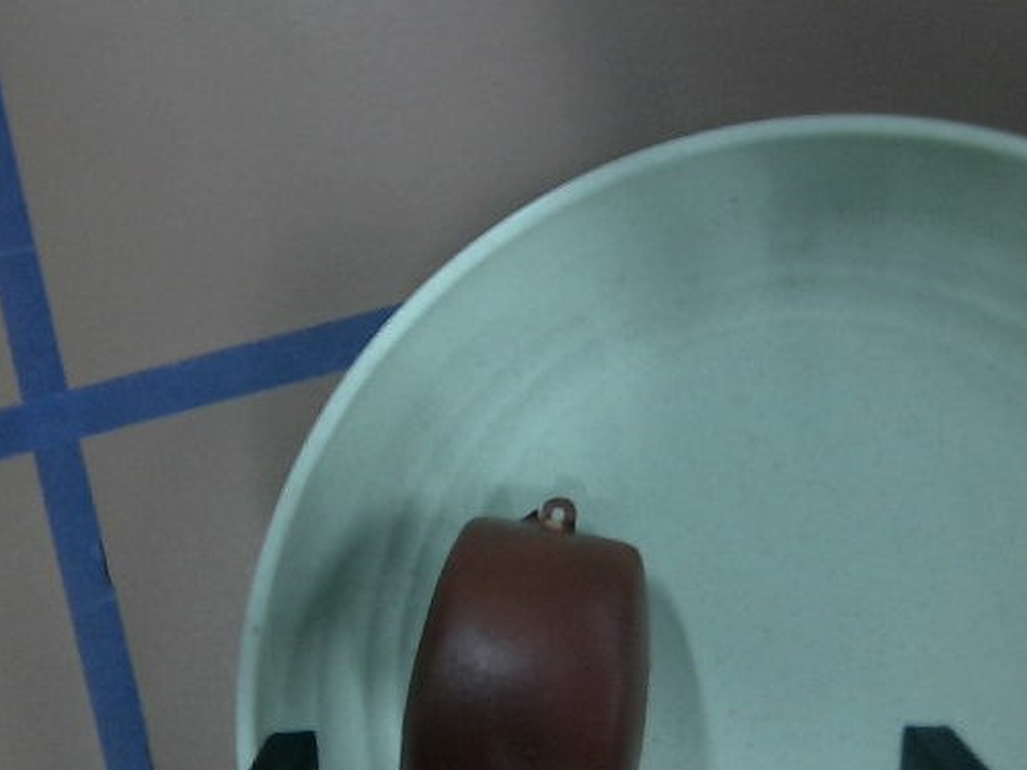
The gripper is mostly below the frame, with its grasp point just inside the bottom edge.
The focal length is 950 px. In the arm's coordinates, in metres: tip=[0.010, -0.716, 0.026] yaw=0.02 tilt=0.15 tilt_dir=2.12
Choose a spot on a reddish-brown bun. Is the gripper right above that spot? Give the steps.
Reddish-brown bun: at (524, 705)
Spot straight below the gripper: (602, 750)
Gap right in the image ≈ -0.012 m
Gap up in the image ≈ 0.012 m
Image right, in the arm's axes = (cos(yaw), sin(yaw)) = (cos(0.02), sin(0.02)) = (1.000, 0.020)
Image up, in the arm's axes = (-sin(yaw), cos(yaw)) = (-0.020, 1.000)
Move = gap right × image right + gap up × image up = -0.012 × (1.000, 0.020) + 0.012 × (-0.020, 1.000) = (-0.012, 0.012) m
Goal = tip + move = (0.010, -0.716) + (-0.012, 0.012) = (-0.002, -0.704) m
Length of the move = √((-0.012)² + 0.012²) = 0.017 m
Lined up (within 0.02 m)? 0.017 < 0.02, so yes
